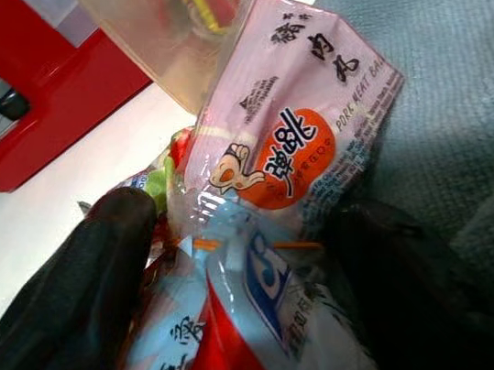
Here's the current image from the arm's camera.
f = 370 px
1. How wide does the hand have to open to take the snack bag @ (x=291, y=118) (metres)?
0.044
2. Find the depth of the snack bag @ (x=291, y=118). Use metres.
0.089
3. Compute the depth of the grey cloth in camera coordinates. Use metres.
0.104
